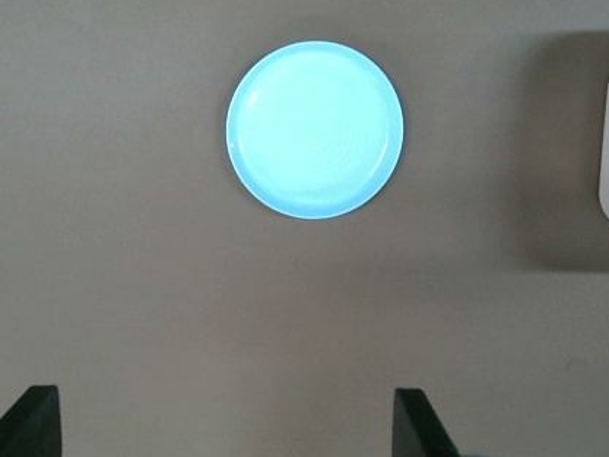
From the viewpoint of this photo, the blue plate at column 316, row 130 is 23.9 in away.
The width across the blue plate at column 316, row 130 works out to 7.3 in.
